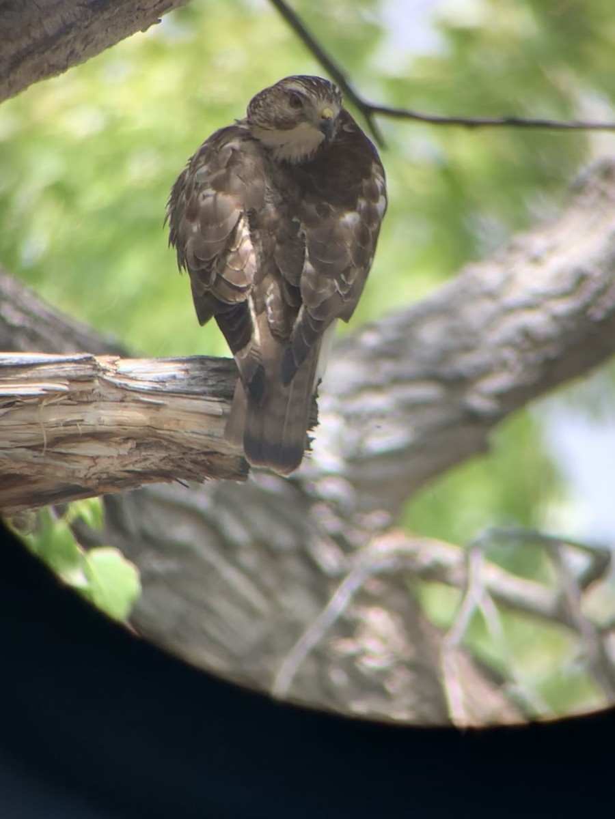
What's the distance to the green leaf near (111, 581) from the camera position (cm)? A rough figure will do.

approx. 136 cm

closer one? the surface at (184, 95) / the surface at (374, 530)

the surface at (184, 95)

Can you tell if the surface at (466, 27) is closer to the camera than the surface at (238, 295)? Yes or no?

no

